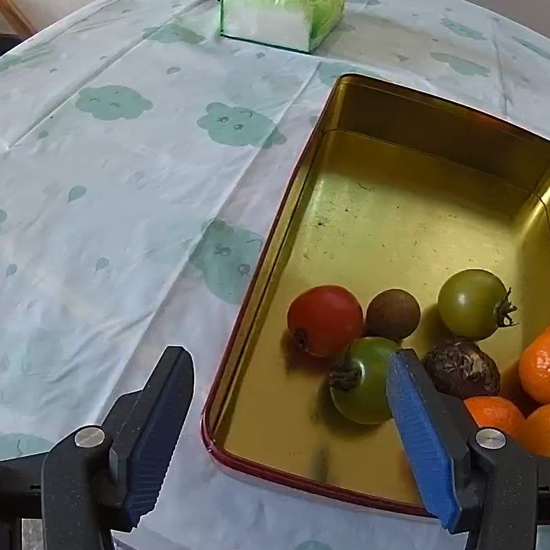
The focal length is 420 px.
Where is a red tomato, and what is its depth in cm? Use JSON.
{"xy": [326, 320], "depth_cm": 17.3}
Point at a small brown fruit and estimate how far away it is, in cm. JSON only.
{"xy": [394, 315], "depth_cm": 18.5}
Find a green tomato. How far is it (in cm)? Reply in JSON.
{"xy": [474, 304], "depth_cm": 18.0}
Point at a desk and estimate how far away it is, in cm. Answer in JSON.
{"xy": [48, 194], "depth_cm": 23.0}
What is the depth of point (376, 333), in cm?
19.0
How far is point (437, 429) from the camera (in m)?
0.079
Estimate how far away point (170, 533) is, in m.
0.136
